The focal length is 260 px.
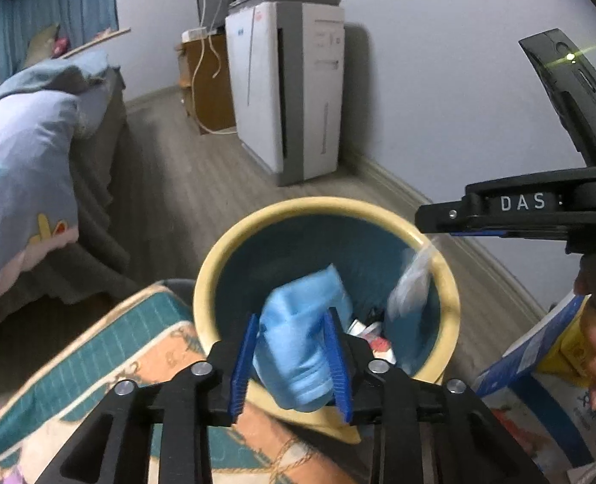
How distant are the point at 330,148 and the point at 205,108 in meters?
0.701

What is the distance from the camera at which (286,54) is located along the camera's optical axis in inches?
21.18

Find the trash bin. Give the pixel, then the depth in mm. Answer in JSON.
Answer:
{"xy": [449, 300], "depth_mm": 223}

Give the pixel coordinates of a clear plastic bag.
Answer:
(408, 287)

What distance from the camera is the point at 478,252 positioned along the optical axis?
53.8 centimetres

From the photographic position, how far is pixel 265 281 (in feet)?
1.157

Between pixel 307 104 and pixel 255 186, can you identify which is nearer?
pixel 307 104

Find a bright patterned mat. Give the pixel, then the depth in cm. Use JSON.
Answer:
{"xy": [129, 355], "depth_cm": 20.6}

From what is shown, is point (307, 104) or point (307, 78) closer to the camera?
point (307, 78)

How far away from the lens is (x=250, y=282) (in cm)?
32.2

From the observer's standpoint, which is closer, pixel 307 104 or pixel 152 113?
pixel 307 104

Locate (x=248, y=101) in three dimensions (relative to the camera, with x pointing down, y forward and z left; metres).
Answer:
(-0.459, 0.757, 0.157)

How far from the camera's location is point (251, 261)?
311mm

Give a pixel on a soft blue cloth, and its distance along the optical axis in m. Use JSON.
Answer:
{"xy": [299, 338], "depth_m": 0.105}

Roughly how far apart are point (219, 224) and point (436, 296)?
59.2 cm

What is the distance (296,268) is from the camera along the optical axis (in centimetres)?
37.6

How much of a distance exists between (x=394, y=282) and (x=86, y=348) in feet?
1.283

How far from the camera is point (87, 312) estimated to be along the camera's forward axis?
0.478 metres

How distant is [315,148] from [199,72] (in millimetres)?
711

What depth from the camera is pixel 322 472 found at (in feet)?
0.473

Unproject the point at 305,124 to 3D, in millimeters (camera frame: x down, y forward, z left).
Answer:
(-342, 710, -23)

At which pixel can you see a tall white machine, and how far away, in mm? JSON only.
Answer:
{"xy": [291, 95], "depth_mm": 628}
